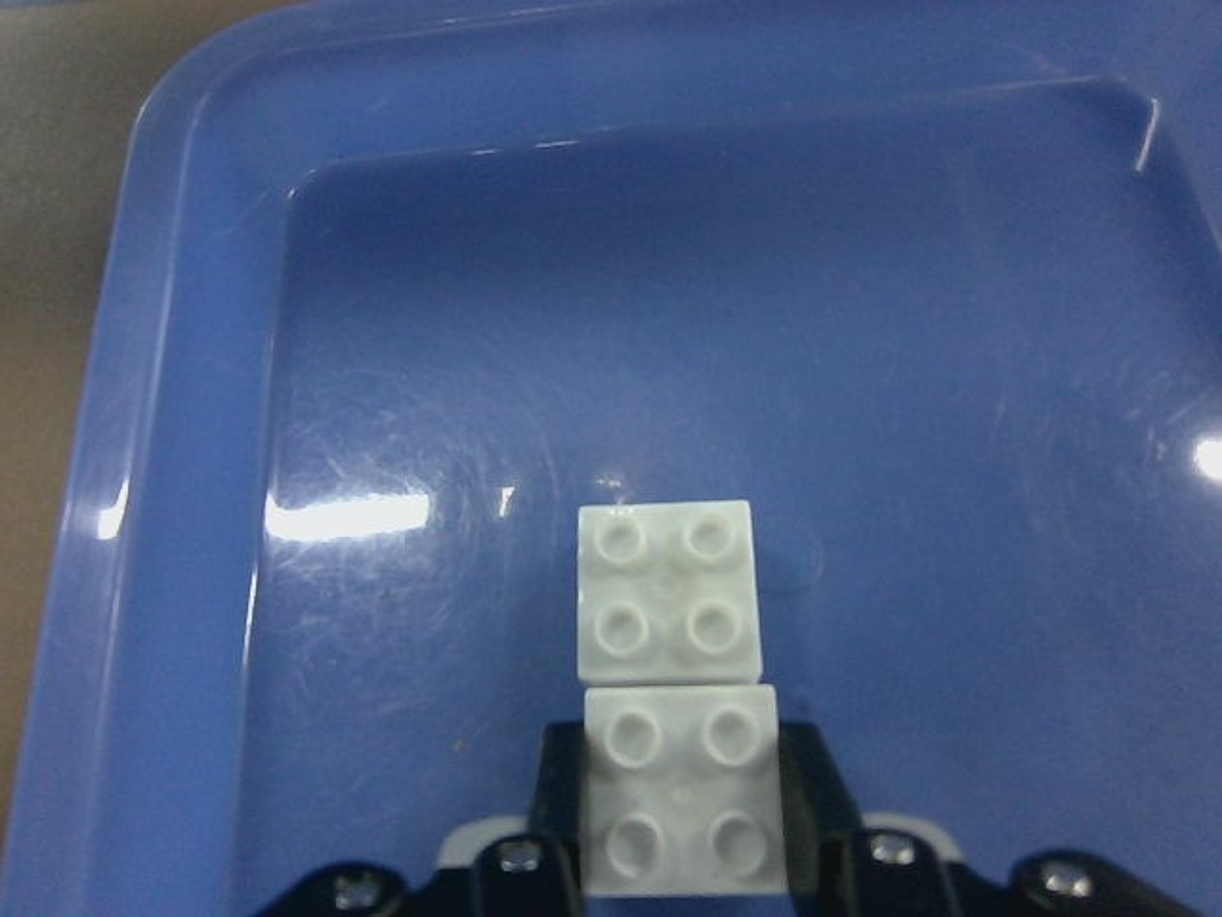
<question>Going by the photo, to move the blue tray at x=468, y=272 to where the block at x=669, y=612 is, would you go right or left?</question>
<answer>right</answer>
<question>Toward the blue tray at x=468, y=272 in the image: is the block at x=669, y=612 moved up or down?</question>
<answer>up</answer>
<question>width of the block at x=669, y=612 more than 10 millimetres? Answer yes or no.</question>
<answer>yes</answer>
